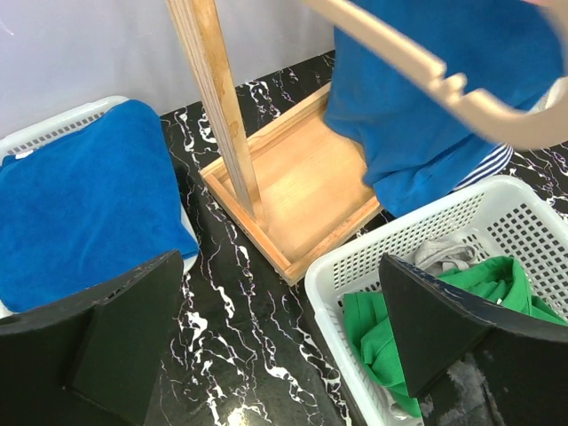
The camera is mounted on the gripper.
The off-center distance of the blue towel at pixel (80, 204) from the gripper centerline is 28.5 cm left.
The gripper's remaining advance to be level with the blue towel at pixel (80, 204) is 23.8 cm.
